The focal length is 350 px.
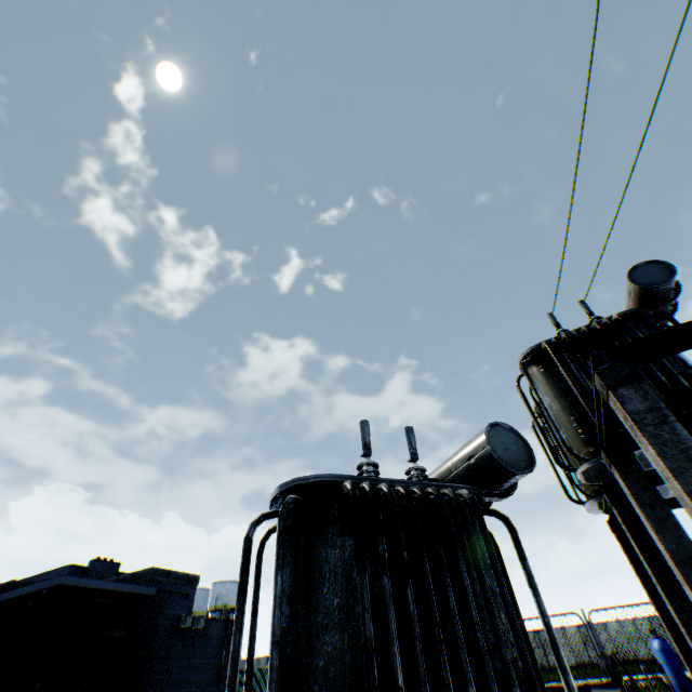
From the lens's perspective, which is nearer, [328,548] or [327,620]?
[327,620]

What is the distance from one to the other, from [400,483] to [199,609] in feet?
207

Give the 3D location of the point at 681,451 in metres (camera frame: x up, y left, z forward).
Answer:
(-0.90, -2.87, 2.96)

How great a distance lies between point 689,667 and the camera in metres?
6.19

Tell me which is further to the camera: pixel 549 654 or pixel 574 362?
pixel 549 654

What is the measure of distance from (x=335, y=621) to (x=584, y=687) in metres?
10.0

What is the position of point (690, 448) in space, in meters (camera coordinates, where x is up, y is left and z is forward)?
(-0.87, -2.93, 2.94)

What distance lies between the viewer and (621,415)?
11.4ft

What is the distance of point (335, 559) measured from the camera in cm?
342

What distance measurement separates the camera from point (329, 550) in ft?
11.4

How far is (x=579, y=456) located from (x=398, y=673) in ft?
18.5

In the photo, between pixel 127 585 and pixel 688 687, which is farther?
pixel 127 585

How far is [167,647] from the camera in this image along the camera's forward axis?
67.9 ft

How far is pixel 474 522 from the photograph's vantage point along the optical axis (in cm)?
426

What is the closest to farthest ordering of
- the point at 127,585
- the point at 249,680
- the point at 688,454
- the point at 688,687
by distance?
the point at 688,454 < the point at 249,680 < the point at 688,687 < the point at 127,585

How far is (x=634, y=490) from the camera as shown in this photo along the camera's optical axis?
461 cm

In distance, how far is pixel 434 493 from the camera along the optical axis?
3803mm

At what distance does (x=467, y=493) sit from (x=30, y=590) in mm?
25061

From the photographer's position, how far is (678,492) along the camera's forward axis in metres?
2.90

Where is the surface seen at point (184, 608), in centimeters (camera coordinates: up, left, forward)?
(-1703, 1050, 2247)

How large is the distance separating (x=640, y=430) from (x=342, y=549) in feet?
10.0

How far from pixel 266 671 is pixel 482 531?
35826 mm

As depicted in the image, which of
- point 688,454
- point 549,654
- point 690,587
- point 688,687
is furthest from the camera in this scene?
point 549,654
